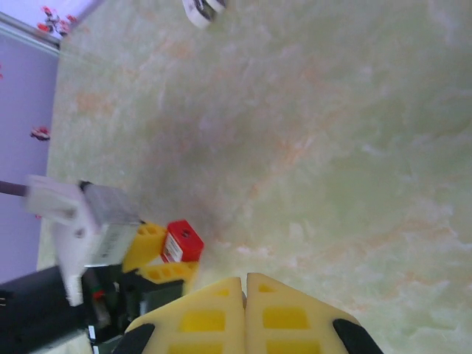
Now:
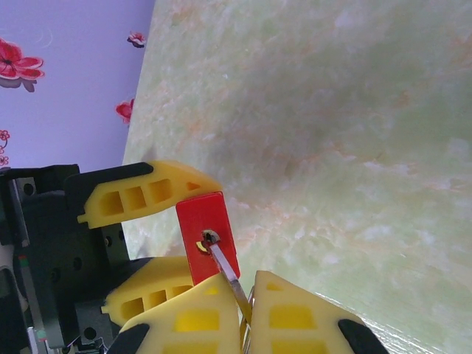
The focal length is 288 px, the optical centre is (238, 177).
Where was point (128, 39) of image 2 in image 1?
[32, 134]
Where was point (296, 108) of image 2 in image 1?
[181, 200]
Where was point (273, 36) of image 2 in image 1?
[155, 135]
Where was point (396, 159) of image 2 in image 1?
[258, 242]
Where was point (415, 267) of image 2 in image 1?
hidden
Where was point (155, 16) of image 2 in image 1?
[55, 112]
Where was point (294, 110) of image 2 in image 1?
[180, 202]
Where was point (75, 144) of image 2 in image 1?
out of view
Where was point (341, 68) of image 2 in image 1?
[208, 164]
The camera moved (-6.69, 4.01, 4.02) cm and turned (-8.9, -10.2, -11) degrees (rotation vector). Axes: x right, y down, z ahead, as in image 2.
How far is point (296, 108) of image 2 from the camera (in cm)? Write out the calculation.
Same point in image 1: (181, 200)
Lens distortion: small
Without the rotation = (181, 200) rotated by (8.9, 10.2, 11) degrees = (234, 149)
Shift in x = 234 - 296 = -62 px
Pixels from centre = 234 - 238 = -4 px
Depth = (focal length * move right - pixels from centre * move ahead) / shift = (288 * (-6.69) - (-4) * 4.02) / (-62) = (-1926.72 - (-16.08)) / (-62) = -1910.64 / (-62) = 30.8 cm
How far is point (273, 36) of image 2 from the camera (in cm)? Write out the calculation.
Same point in image 1: (155, 135)
Lens distortion: small
Without the rotation = (155, 135) rotated by (8.9, 10.2, 11) degrees = (220, 80)
Shift in x = 220 - 273 = -53 px
Pixels from centre = 220 - 238 = -18 px
Depth = (focal length * move right - pixels from centre * move ahead) / shift = (288 * (-6.69) - (-18) * 4.02) / (-53) = (-1926.72 - (-72.36)) / (-53) = -1854.36 / (-53) = 35.0 cm
